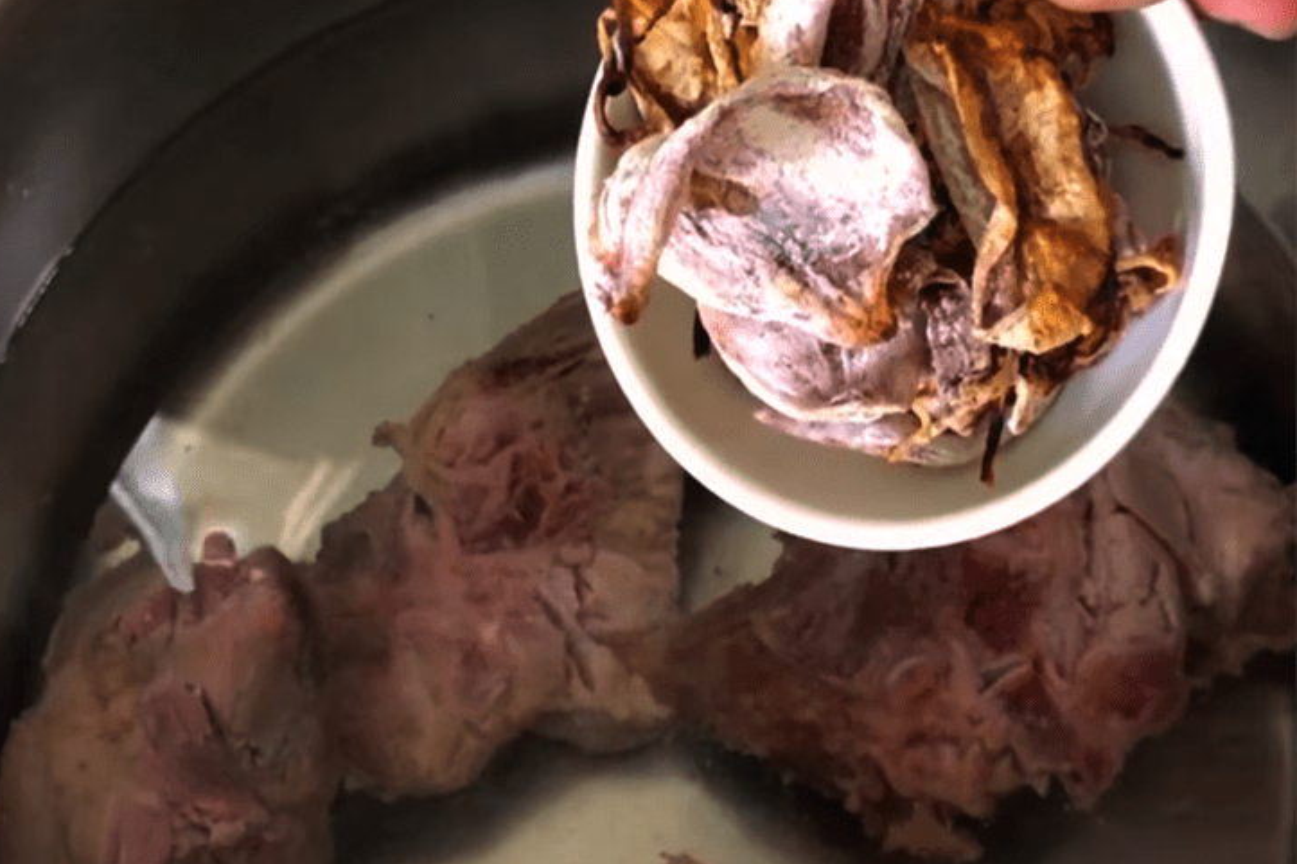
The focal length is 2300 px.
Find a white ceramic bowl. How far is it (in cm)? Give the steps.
Pixel: (1085, 405)
Endpoints: (757, 518), (1182, 6)
Span in pixels = sqrt((1182 - 757)^2 + (518 - 6)^2) = 665 px
Physical span: about 9.4 cm
Depth = focal length * physical span / span in pixels = 2300 * 9.4 / 665 = 32.5 cm
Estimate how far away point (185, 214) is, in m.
0.434
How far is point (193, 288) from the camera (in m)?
0.440
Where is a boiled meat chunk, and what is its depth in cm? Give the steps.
Pixel: (502, 568)
Endpoints: (401, 794), (588, 317)
Span in pixels = sqrt((588 - 401)^2 + (794 - 317)^2) = 512 px
Physical span: about 9.1 cm
Depth = focal length * physical span / span in pixels = 2300 * 9.1 / 512 = 40.9 cm
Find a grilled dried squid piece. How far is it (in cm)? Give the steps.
Pixel: (1019, 162)
Endpoints: (990, 8), (1055, 349)
Span in pixels = sqrt((1055 - 990)^2 + (349 - 8)^2) = 347 px
Physical span: about 4.5 cm
Depth = focal length * physical span / span in pixels = 2300 * 4.5 / 347 = 29.8 cm
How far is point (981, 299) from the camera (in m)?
0.293
